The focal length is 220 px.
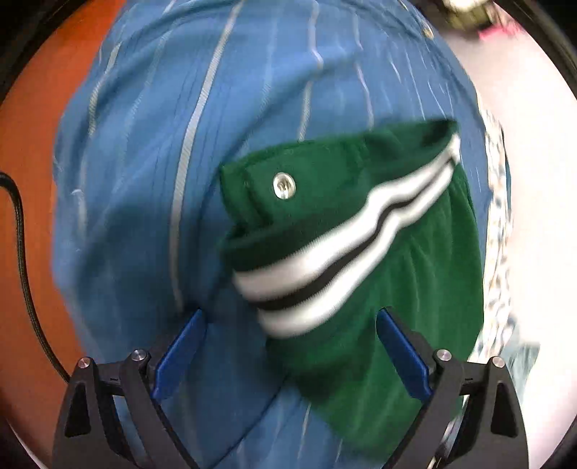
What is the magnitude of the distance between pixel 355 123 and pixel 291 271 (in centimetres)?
11.5

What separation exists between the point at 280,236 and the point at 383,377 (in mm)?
129

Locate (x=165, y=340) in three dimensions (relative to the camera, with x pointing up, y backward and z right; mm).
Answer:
(-39, -74, -51)

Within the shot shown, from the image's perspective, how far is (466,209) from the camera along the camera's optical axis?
0.168 m

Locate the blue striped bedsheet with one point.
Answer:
(144, 201)

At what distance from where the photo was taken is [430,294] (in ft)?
0.477

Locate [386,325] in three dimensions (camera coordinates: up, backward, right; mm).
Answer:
(-41, -99, 48)

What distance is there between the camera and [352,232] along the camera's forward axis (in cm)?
9.0

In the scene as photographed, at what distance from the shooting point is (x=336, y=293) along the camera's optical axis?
0.295 ft

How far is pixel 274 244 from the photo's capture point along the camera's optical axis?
0.079 m

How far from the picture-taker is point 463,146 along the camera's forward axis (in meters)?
0.227

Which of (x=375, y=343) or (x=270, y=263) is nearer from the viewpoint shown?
(x=270, y=263)

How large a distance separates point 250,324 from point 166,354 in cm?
5.1

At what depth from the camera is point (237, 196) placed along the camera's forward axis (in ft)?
0.295

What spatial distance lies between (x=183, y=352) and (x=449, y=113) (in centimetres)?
37.2

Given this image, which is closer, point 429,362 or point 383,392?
point 429,362

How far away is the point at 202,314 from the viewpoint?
100 millimetres

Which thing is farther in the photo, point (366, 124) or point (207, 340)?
point (366, 124)
